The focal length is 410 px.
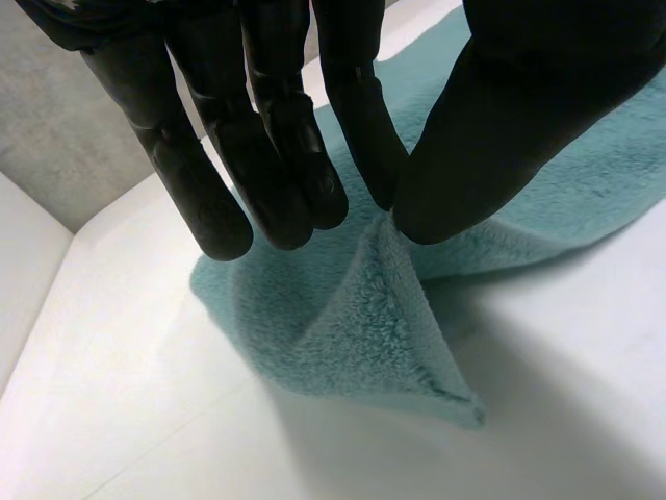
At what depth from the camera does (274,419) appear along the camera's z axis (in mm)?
170

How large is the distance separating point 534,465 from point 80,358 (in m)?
0.315

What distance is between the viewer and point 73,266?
501 millimetres

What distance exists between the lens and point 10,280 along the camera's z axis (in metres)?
0.445

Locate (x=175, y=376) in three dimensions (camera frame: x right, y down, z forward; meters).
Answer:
(-0.089, 0.069, 0.228)

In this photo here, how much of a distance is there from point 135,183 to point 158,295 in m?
0.394

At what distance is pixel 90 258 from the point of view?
0.485m

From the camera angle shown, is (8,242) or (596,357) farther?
(8,242)

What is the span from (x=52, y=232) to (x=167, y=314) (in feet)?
1.340

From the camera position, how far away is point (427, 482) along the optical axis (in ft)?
0.405

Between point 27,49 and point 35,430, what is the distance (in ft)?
1.659

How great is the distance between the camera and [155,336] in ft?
0.893

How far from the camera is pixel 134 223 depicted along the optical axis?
0.496 meters

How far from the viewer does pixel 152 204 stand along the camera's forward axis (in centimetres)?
51.4

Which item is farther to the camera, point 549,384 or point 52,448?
point 52,448

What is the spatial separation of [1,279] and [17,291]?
18 millimetres

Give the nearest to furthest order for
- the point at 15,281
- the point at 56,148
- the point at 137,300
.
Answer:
the point at 137,300 < the point at 15,281 < the point at 56,148

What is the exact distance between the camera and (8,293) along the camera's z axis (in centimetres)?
42.9

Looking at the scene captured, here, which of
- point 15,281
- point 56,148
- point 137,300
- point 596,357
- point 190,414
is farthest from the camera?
point 56,148

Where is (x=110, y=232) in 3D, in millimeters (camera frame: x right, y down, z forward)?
(-285, -26, 518)

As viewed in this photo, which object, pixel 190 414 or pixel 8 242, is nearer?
pixel 190 414

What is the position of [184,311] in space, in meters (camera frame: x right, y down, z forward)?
(-0.101, 0.040, 0.277)

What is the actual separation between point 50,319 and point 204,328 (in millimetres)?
263
